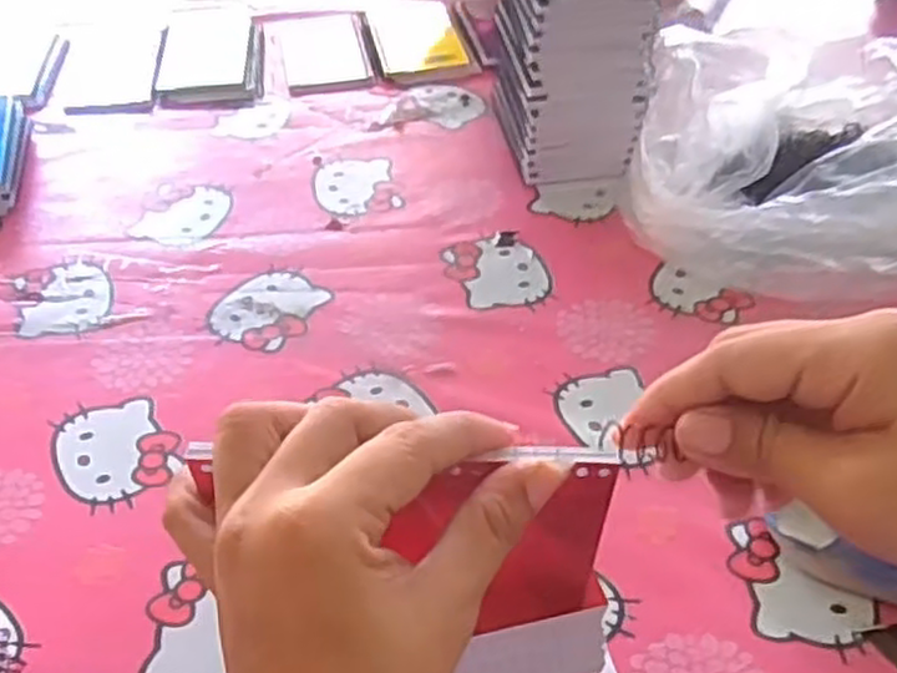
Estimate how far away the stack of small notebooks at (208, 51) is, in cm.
85.4
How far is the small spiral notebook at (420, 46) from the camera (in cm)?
87.0
